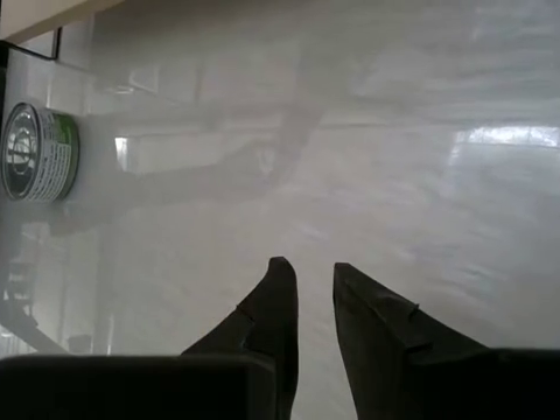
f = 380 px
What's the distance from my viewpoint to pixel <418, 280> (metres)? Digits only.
0.154
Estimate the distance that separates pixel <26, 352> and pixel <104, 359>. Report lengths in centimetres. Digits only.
43.8
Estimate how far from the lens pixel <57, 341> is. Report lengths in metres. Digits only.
0.338
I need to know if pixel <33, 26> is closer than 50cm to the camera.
yep
